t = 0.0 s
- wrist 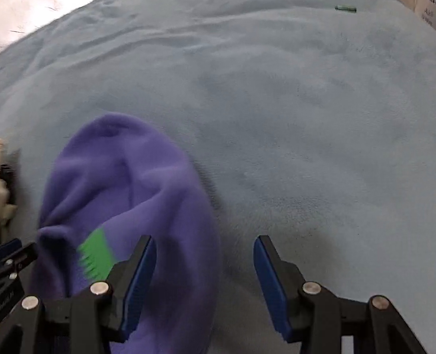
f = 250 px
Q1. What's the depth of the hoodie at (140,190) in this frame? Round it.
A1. 0.18 m

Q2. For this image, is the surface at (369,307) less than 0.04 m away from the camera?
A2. no

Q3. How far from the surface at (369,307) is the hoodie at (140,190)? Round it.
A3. 0.17 m

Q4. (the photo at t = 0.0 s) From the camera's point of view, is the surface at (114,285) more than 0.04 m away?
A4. yes

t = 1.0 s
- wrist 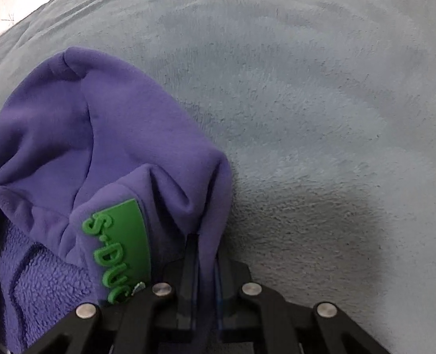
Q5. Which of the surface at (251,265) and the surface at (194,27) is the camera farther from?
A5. the surface at (194,27)

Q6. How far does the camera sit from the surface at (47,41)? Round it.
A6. 0.27 m

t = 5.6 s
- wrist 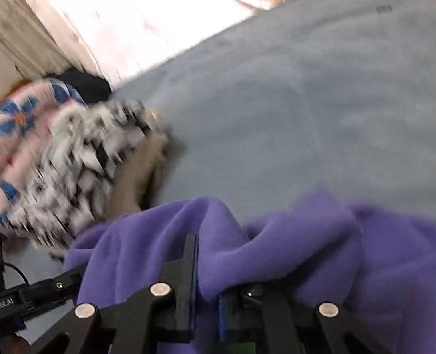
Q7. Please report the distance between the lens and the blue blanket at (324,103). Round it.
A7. 0.32 m

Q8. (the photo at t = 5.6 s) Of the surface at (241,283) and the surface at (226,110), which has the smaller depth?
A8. the surface at (241,283)

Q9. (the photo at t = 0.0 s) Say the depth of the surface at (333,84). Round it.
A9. 0.25 m

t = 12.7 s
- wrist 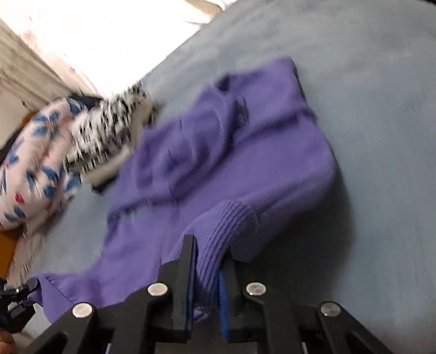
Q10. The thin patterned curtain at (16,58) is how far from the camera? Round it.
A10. 1.18 m

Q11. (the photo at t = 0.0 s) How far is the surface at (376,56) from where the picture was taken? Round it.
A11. 0.26 m

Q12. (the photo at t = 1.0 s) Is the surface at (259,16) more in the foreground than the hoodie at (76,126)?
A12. no

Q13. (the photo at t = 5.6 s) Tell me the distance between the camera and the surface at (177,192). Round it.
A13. 0.37 m

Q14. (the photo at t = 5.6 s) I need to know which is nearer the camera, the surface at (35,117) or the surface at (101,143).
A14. the surface at (101,143)

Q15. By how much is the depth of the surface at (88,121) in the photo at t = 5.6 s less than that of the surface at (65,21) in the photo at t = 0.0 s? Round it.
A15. 0.16 m

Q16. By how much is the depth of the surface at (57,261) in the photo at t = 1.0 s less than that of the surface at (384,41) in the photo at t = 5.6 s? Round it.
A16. 0.21 m

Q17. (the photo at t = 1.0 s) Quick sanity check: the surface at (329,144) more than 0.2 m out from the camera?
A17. no

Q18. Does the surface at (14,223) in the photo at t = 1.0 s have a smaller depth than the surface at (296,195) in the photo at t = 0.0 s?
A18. yes

